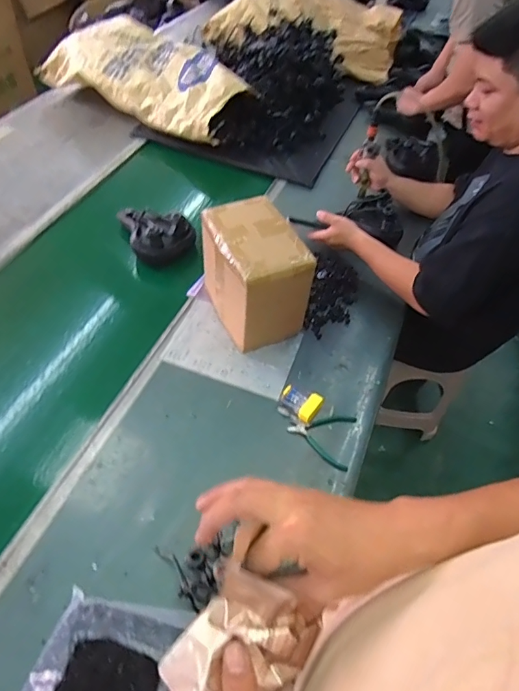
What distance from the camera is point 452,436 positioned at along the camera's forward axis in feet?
5.47

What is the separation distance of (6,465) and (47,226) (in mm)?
710

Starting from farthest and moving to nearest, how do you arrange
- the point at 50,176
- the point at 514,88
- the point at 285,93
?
the point at 285,93 > the point at 50,176 > the point at 514,88

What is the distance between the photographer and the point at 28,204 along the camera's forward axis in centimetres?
129.8

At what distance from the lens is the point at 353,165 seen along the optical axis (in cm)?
134.9

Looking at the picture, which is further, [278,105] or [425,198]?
[278,105]

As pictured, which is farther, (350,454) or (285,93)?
(285,93)

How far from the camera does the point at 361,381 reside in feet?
3.37

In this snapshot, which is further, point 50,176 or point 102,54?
point 102,54

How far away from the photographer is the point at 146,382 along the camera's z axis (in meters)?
0.99

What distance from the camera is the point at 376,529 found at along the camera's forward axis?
348 millimetres

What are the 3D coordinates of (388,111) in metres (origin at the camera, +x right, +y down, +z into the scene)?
(0.474, -0.858, 1.615)

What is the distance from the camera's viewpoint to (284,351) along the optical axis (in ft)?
3.55

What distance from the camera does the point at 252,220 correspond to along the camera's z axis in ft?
3.20

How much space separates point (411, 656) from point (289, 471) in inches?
24.19

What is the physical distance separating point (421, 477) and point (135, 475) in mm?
1149

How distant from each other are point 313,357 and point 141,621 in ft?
2.06

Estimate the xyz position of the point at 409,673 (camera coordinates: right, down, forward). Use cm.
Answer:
(9.6, 21.0, 28.2)

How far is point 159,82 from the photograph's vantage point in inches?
62.16

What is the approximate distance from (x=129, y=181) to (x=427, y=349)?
1.10 meters

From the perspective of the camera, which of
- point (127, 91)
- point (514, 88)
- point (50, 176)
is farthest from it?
point (127, 91)

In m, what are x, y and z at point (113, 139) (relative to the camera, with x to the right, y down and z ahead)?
(-0.586, -0.825, 1.768)

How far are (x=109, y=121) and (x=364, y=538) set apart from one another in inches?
72.76
